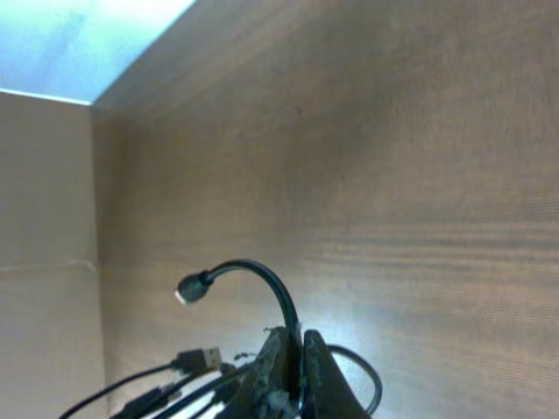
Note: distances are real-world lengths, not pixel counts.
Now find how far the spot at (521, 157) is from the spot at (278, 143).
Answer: 27.0 centimeters
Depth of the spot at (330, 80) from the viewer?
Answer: 40.0 centimeters
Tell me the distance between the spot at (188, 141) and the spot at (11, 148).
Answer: 55.6 centimeters
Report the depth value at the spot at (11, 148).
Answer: 91.5 centimeters
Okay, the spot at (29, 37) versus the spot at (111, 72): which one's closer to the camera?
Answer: the spot at (29, 37)
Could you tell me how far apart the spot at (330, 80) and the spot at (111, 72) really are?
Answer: 64.0 centimeters
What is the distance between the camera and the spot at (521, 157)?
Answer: 26.3 centimeters
